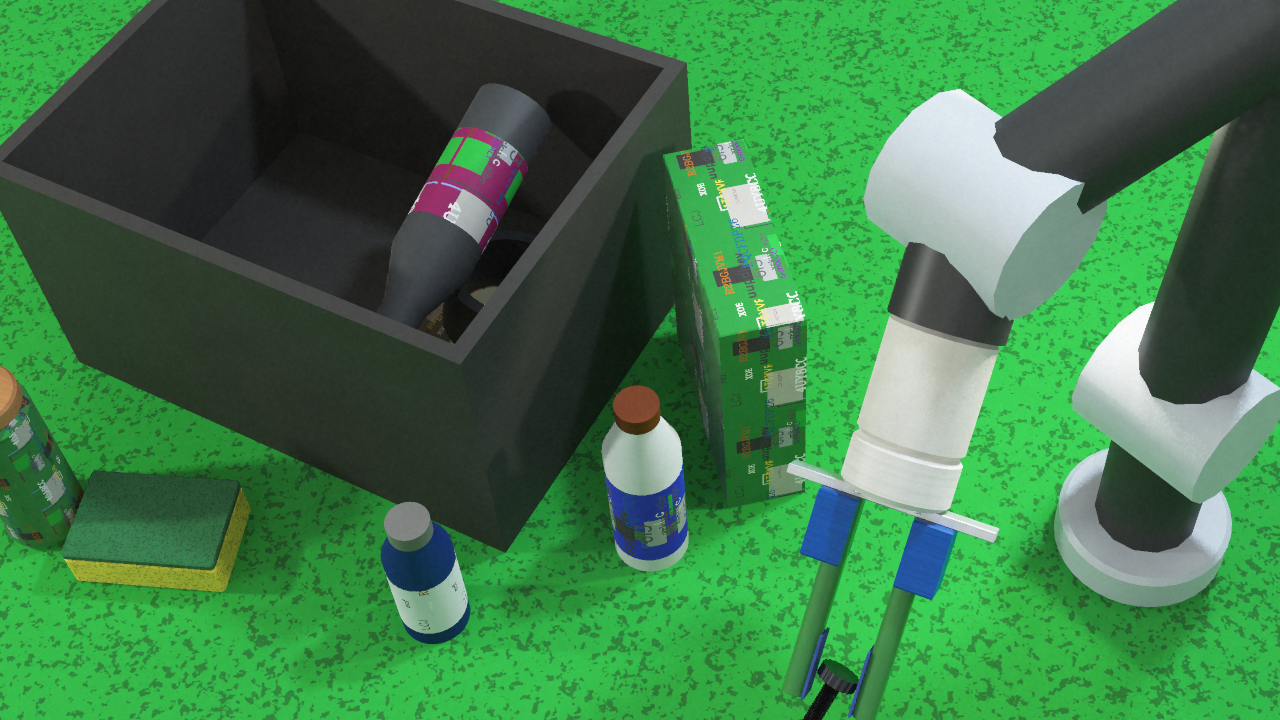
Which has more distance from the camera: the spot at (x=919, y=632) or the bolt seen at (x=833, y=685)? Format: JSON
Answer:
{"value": "spot at (x=919, y=632)"}
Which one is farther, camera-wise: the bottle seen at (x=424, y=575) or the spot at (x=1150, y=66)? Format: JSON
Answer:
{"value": "bottle seen at (x=424, y=575)"}
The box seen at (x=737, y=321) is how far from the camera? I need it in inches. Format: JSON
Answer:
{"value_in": 43.5}
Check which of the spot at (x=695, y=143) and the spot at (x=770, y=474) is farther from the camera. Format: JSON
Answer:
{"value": "spot at (x=695, y=143)"}
